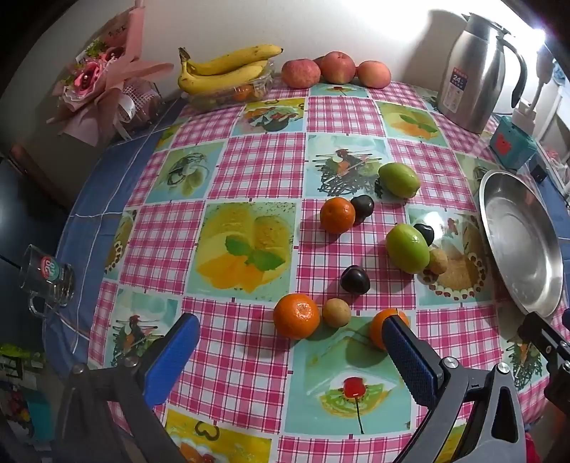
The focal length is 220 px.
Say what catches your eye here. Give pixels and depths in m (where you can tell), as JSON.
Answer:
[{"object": "back stand bananas", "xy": [228, 68], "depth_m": 0.319}, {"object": "steel kettle", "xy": [474, 68]}, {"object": "bouquet", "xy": [103, 82]}]

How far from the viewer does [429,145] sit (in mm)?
270

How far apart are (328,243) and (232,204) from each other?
0.126 metres

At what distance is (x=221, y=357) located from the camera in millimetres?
191

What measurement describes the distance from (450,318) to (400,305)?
6.4 cm

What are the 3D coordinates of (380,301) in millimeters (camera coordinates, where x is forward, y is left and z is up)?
(197, -90, -50)

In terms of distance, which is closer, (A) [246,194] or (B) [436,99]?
(A) [246,194]

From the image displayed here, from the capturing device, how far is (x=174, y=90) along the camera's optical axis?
41.6 cm

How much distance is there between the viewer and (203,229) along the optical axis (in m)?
0.253

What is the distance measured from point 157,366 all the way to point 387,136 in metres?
0.371

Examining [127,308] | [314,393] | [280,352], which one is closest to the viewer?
[314,393]

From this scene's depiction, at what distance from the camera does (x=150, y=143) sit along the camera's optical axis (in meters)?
0.360

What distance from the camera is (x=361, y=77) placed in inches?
13.23

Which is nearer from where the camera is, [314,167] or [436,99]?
[314,167]

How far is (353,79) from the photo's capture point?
0.373 metres

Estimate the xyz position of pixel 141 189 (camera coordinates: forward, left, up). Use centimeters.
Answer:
(30.3, 25.2, 10.5)

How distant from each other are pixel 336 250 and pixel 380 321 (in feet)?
0.287

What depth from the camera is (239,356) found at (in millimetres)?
191
